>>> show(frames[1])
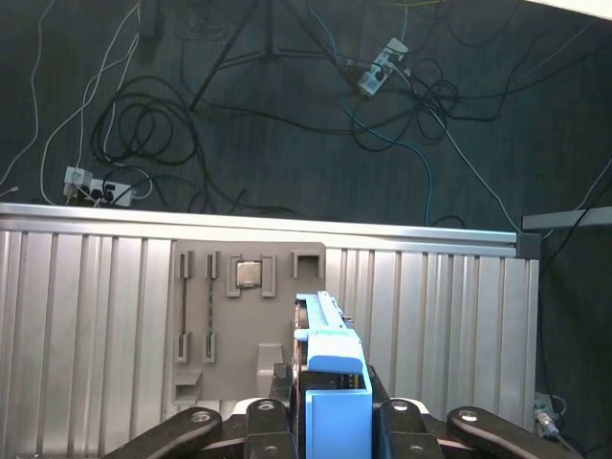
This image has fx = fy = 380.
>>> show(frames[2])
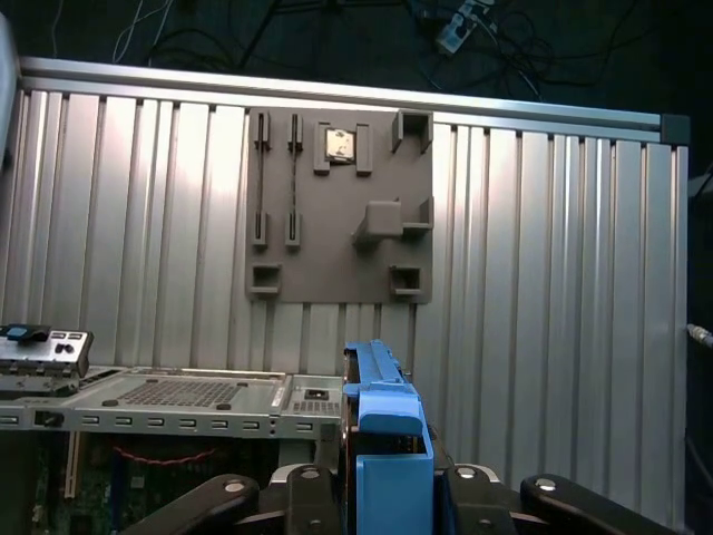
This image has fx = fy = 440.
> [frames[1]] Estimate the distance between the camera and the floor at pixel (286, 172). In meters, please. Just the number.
1.39
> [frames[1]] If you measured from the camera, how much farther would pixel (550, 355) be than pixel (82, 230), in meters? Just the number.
0.93
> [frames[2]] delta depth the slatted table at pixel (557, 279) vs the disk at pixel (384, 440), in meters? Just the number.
0.40
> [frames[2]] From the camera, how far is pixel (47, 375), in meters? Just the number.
0.35
